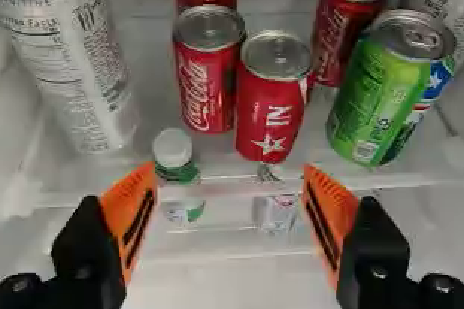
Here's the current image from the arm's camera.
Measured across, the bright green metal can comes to 5.2 centimetres.
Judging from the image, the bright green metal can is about 12.5 centimetres long.
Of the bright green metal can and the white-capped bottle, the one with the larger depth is the white-capped bottle.
